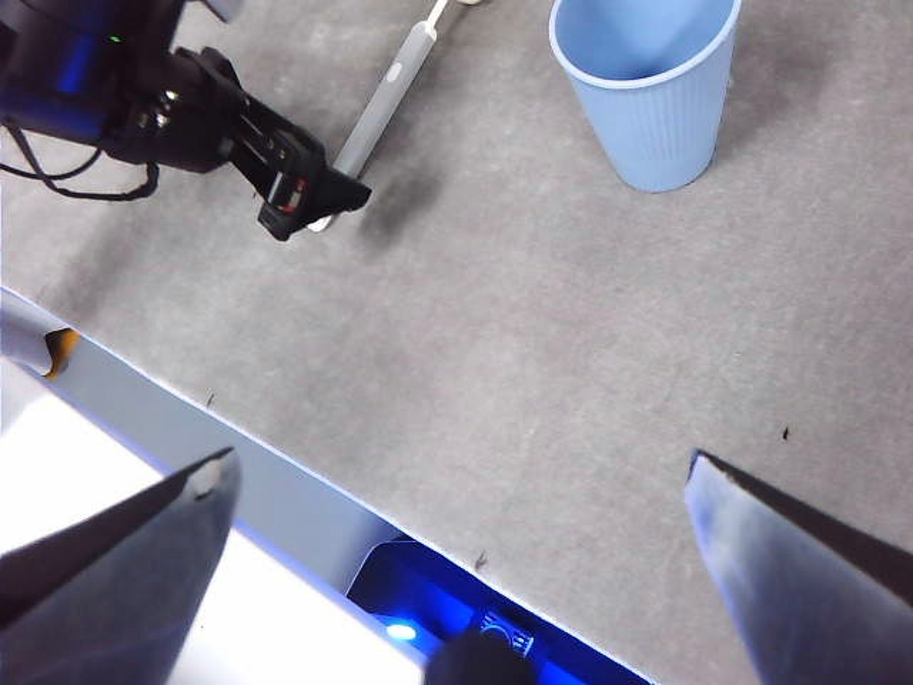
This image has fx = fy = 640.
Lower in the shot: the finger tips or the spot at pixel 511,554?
the spot at pixel 511,554
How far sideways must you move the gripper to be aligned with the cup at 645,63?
right by 9.5 centimeters
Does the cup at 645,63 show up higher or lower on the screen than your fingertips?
higher
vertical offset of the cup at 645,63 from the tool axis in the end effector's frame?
up by 8.5 centimeters
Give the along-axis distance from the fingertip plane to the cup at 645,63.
25.7 centimeters
